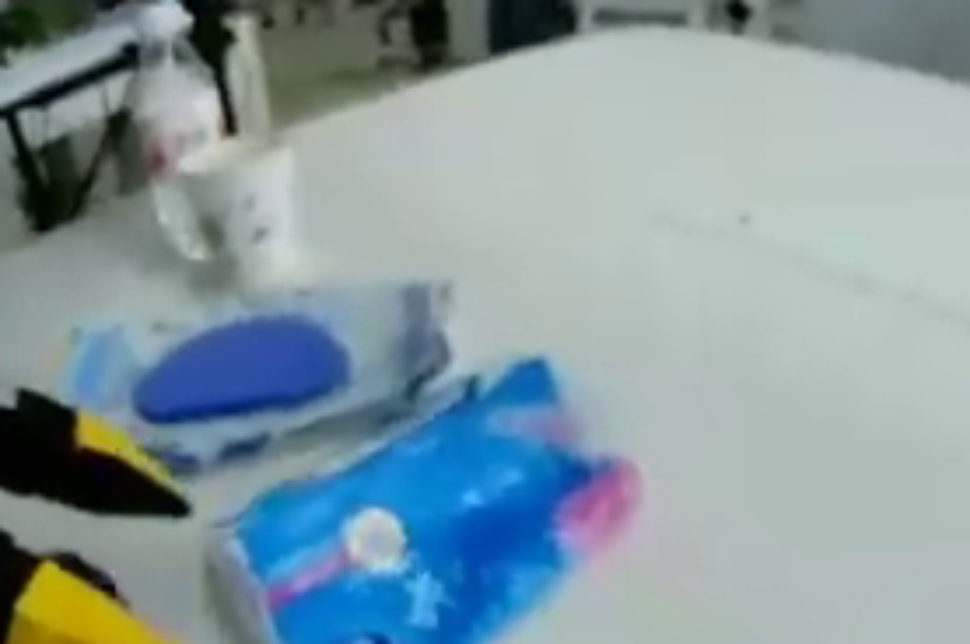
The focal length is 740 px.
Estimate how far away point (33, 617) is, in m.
0.129
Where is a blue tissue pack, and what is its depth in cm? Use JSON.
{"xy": [372, 575], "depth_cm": 22.7}
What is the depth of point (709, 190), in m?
0.493
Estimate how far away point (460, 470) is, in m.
0.252
